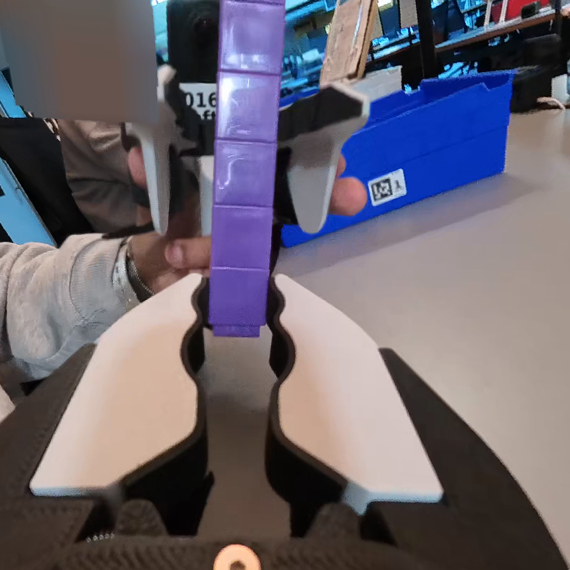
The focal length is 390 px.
the surface at column 393, row 338 or the surface at column 144, row 408 nearer to camera
the surface at column 144, row 408

Of the surface at column 194, row 71 and the surface at column 477, row 525, which one is farther from the camera?
The more distant is the surface at column 194, row 71.

Going by depth from the camera, is the surface at column 87, row 383 the nearer one relative to the surface at column 459, row 402?
Yes.

Check whether the distance from the camera to the surface at column 96, row 471 exceeds 1 inch.
Yes.

